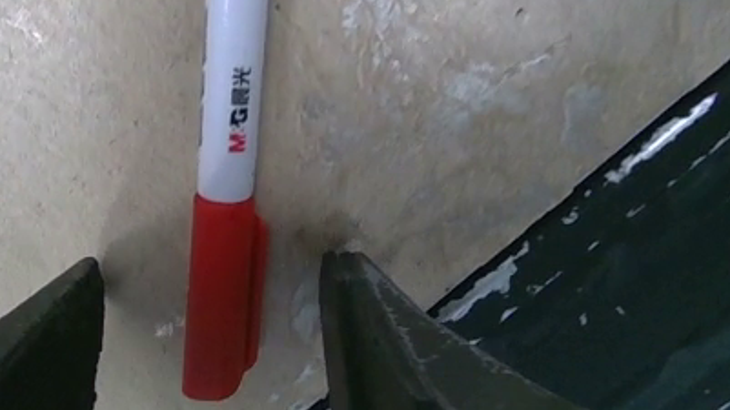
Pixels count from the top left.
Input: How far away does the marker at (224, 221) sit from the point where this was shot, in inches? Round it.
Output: 5
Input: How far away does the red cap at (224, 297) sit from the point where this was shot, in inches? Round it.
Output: 6
